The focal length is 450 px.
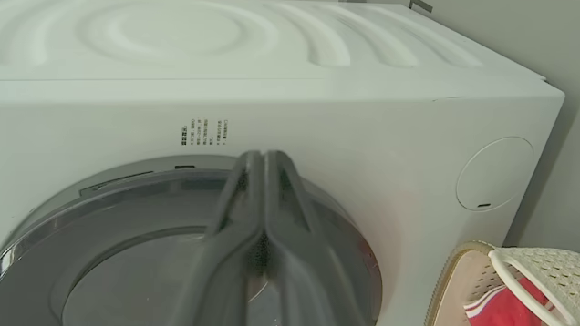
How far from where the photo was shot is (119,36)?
375mm

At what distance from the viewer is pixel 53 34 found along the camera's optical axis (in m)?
0.37

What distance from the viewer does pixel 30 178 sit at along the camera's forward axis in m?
0.31

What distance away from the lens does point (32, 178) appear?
308mm

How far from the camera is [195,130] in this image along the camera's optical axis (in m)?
0.31

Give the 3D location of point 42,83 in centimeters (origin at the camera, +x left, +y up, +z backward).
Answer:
(17.4, 5.6, -29.8)

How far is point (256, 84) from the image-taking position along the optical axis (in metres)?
0.33

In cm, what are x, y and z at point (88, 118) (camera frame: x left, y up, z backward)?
(13.6, 3.0, -29.2)

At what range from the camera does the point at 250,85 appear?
32.8cm

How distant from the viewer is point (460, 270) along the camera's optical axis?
464mm

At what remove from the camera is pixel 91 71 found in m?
0.32

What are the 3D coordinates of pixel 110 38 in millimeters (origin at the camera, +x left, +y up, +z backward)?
(157, 109, -373)
